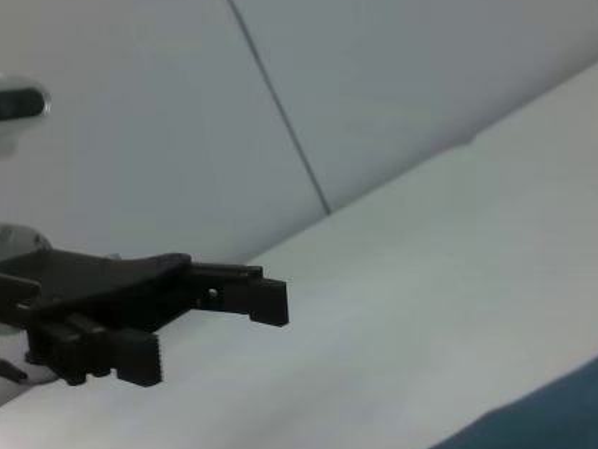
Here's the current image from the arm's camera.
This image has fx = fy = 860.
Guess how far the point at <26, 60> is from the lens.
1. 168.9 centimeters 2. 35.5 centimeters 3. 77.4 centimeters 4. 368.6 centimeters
3

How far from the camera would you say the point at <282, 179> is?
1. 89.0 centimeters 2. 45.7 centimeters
1

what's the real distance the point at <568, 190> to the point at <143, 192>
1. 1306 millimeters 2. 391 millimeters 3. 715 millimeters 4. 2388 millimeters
2

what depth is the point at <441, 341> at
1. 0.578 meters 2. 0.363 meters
1

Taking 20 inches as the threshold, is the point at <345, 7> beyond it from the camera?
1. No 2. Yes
2

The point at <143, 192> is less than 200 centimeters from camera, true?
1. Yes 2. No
1

